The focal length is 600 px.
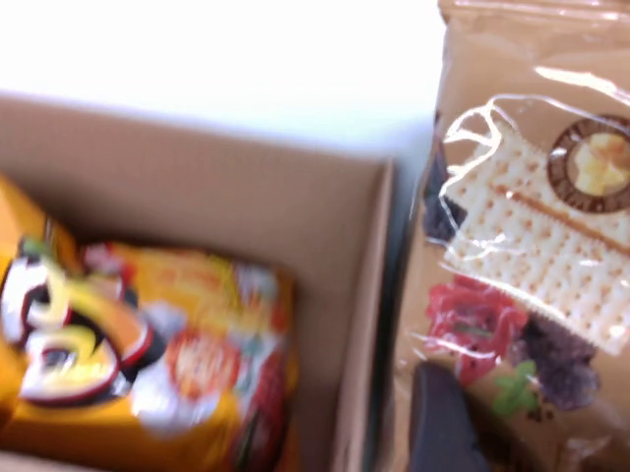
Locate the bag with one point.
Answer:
(522, 246)

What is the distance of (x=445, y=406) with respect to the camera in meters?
0.10

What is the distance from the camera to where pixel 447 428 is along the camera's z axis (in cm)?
9.1
